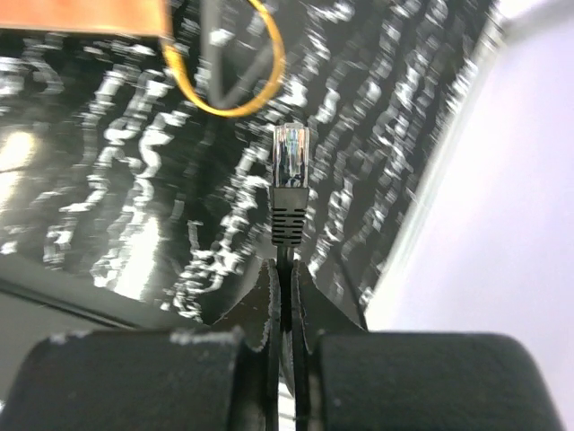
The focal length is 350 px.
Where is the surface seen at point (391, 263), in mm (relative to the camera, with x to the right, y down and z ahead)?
(166, 73, 578)

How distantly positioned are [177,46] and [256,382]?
19.12 inches

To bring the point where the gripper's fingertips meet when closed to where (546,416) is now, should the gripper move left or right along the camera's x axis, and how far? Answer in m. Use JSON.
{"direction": "right", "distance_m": 0.024}

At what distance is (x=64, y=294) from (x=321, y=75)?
0.451m

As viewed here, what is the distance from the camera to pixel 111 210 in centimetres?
43.4

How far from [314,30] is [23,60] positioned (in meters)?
0.369

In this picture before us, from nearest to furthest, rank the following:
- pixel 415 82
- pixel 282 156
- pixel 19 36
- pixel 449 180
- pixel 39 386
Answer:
1. pixel 39 386
2. pixel 282 156
3. pixel 19 36
4. pixel 415 82
5. pixel 449 180

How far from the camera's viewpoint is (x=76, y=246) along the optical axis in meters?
0.424

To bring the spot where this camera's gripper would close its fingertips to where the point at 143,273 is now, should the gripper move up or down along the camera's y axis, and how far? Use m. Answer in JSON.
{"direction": "down", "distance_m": 0.050}

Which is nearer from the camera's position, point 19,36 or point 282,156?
point 282,156

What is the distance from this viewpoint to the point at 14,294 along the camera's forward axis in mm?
406

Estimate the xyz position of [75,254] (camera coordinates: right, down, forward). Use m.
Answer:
(-0.262, 0.043, 0.424)

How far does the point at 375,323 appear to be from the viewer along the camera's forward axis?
1.913ft

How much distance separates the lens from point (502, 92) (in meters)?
0.614

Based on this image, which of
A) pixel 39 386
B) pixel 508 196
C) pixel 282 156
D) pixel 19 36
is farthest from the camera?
pixel 508 196

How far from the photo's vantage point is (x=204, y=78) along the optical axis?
0.462m

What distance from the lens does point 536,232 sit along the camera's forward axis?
0.455 meters

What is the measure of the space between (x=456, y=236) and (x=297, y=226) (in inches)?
20.54

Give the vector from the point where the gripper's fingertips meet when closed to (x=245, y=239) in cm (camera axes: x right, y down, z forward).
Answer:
(-6.2, 0.8, 34.4)

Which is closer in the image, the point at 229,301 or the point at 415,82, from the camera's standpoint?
the point at 229,301

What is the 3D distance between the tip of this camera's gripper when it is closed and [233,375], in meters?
0.111

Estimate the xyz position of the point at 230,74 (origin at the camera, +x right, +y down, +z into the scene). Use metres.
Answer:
(-0.080, -0.195, 0.472)

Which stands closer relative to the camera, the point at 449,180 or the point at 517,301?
the point at 517,301

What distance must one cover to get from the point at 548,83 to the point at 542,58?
61 millimetres

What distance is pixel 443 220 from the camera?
0.606 metres

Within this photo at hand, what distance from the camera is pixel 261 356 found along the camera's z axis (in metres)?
0.044

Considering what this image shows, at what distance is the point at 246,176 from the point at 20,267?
29.2 centimetres
